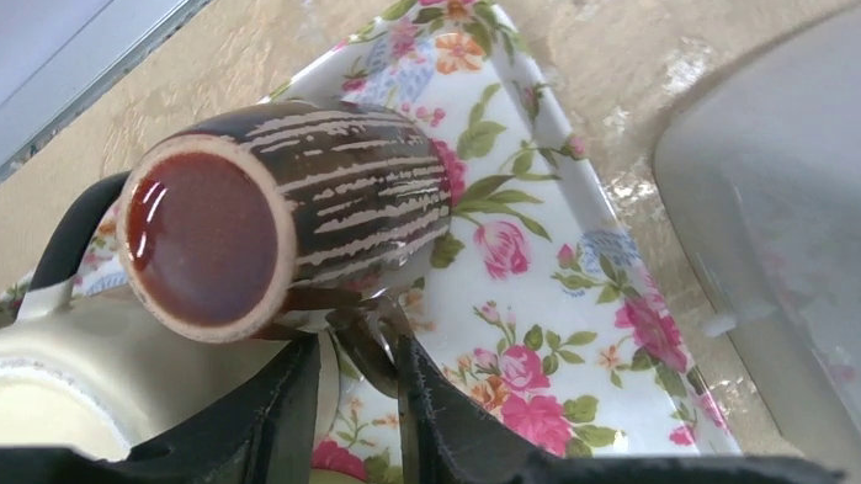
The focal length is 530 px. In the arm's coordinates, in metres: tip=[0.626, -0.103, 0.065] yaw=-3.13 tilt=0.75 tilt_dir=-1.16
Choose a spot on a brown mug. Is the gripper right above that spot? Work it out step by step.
Brown mug: pixel (285, 218)
Going straight down, the gripper lands at: (357, 344)
Gap right in the image ≈ 0.003 m
Gap up in the image ≈ 0.038 m
Image right, in the arm's axes = (cos(yaw), sin(yaw)) = (cos(-3.13), sin(-3.13)) = (-1.000, -0.012)
Image up, in the arm's axes = (-sin(yaw), cos(yaw)) = (0.012, -1.000)
Move = gap right * image right + gap up * image up = 0.003 * (-1.000, -0.012) + 0.038 * (0.012, -1.000) = (-0.003, -0.038) m
Goal = tip + move = (0.626, -0.103) + (-0.003, -0.038) = (0.623, -0.141) m
Length of the move = sqrt((-0.003)^2 + (-0.038)^2) = 0.038 m
Lined up (within 0.02 m)? 0.038 >= 0.02, so no
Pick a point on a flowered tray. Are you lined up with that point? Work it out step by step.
Flowered tray: pixel (546, 329)
Going straight down, the gripper lands at: (357, 344)
Gap right in the image ≈ 0.049 m
Gap up in the image ≈ -0.003 m
Image right, in the arm's axes = (cos(yaw), sin(yaw)) = (cos(-3.13), sin(-3.13)) = (-1.000, -0.012)
Image up, in the arm's axes = (-sin(yaw), cos(yaw)) = (0.012, -1.000)
Move = gap right * image right + gap up * image up = 0.049 * (-1.000, -0.012) + (-0.003) * (0.012, -1.000) = (-0.049, 0.002) m
Goal = tip + move = (0.626, -0.103) + (-0.049, 0.002) = (0.577, -0.101) m
Length of the move = sqrt((-0.049)^2 + 0.002^2) = 0.049 m
Lined up (within 0.02 m)? 0.049 >= 0.02, so no
